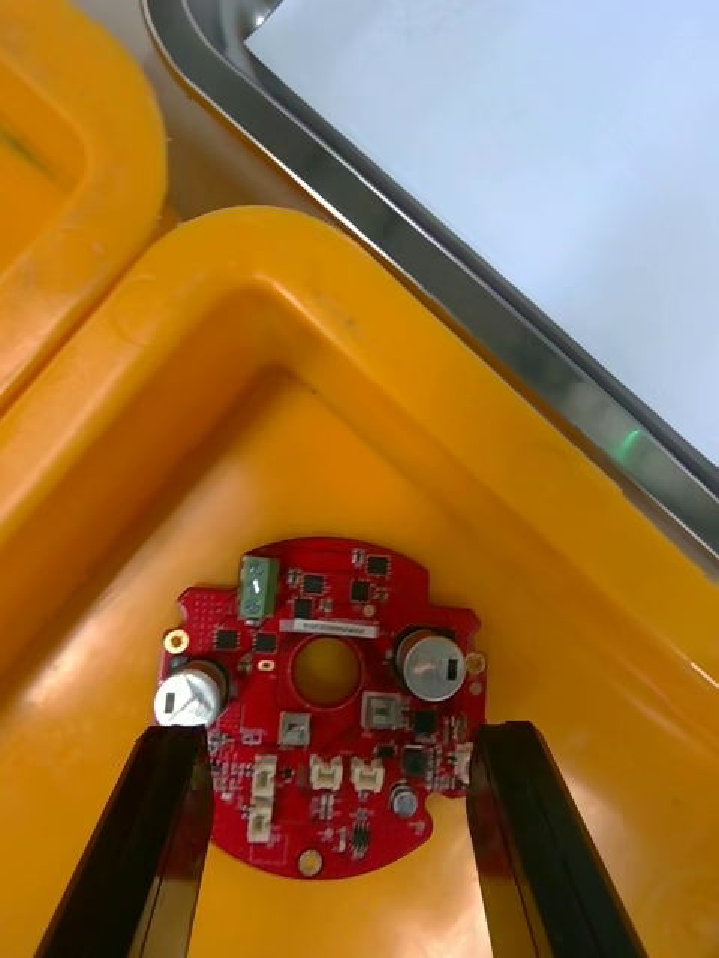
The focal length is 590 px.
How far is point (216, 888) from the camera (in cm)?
17.0
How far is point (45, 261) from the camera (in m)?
0.101
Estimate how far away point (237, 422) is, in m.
0.168
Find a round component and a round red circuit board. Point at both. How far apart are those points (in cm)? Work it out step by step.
Round component: at (430, 666), depth ≈ 15.0 cm
Round red circuit board: at (291, 783), depth ≈ 15.8 cm
Difference across the image ≈ 5.0 cm
Depth difference = 15.8 - 15.0 = 0.8 cm
Total distance = √(difference across the image² + depth difference²) = √(5.0² + 0.8²) = 5.1 cm
